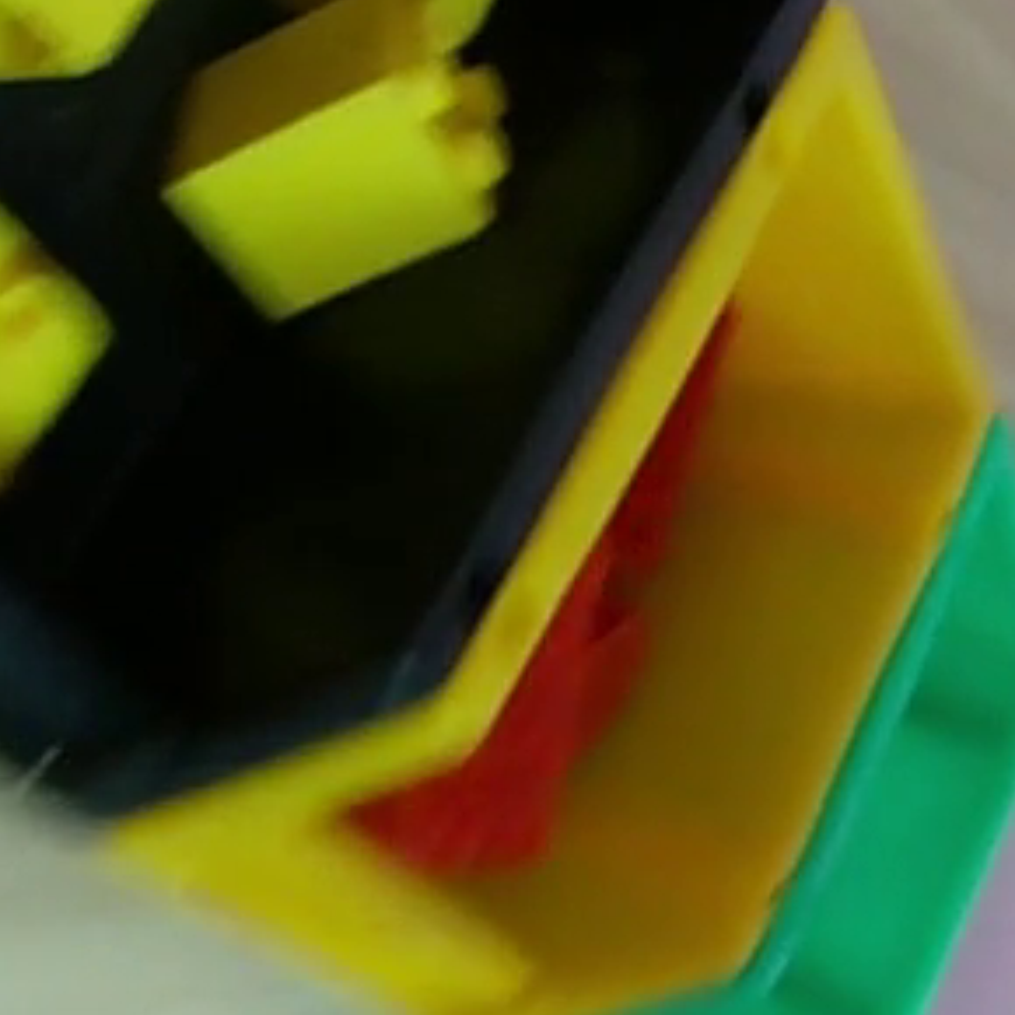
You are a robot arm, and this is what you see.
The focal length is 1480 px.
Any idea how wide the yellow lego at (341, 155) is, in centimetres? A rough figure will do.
5
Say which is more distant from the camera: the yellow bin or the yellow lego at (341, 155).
yellow bin
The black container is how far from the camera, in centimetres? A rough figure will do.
22
